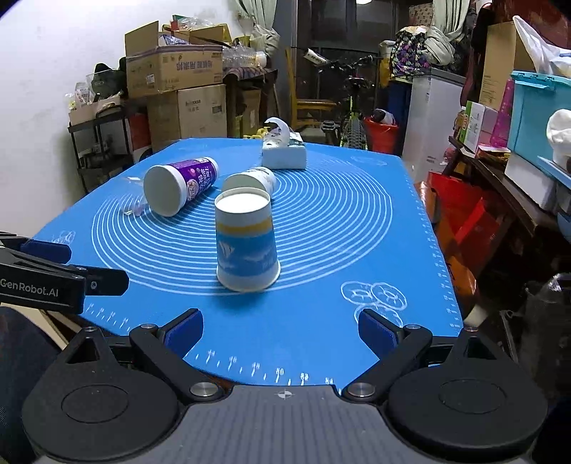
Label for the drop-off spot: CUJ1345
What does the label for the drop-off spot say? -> It says CUJ1345
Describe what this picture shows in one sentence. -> Black gripper jaws are at the bottom of the view, with an upright blue and white container, a purple and white one on its side and other small items on a blue surface, and stored belongings behind.
how far away is the point at 343,268 from the camera in this shot
(in millimetres) Roughly is fine. -> 283 mm
Give me the range from the camera to the purple cup at 180,184. (in millimetres) Roughly is fine. -> 337 mm
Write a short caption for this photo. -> A robot gripper faces a few containers on a patterned blue surface in a cluttered room.
Could you estimate how far the point at 286,152 is from the camera? (in millimetres) Roughly is fine. -> 497 mm
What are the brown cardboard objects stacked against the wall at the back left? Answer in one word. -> Boxes
If I'm looking through this camera, how far away is the point at 388,134? (in millimetres) Roughly is fine. -> 1894 mm
